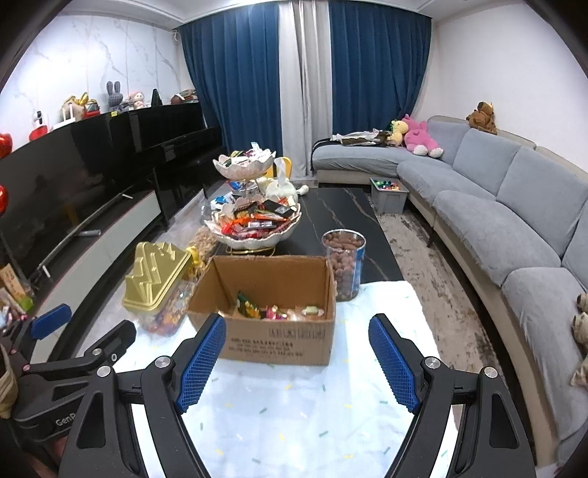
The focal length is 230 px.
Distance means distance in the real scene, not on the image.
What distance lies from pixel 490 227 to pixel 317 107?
7.328ft

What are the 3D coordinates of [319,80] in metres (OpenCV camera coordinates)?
(0.253, -1.942, 2.000)

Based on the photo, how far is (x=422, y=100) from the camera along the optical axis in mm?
2019

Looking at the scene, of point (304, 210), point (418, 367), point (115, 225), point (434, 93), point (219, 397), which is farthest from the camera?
point (434, 93)

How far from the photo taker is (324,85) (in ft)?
6.687

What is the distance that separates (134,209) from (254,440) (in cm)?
159.5

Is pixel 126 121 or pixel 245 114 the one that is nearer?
pixel 126 121

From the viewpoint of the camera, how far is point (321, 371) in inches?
14.84

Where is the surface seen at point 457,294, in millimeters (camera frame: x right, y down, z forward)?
(852, 219, 976)

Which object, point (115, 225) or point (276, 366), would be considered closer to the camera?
point (276, 366)

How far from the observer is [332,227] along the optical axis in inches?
31.44

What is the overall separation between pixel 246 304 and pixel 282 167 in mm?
587

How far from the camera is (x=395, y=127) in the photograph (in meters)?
2.070

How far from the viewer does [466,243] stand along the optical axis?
2.703ft

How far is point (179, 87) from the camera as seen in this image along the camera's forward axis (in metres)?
2.034

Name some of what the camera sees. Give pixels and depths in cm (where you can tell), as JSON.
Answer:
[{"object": "two-tier white shell bowl stand", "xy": [253, 235]}, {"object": "gold lid", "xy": [158, 279], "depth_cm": 42.4}, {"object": "open cardboard box", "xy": [279, 338], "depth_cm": 32.6}, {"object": "grey sofa", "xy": [514, 220]}]

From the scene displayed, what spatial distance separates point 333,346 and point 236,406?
0.221 meters

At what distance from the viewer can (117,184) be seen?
4.312 feet
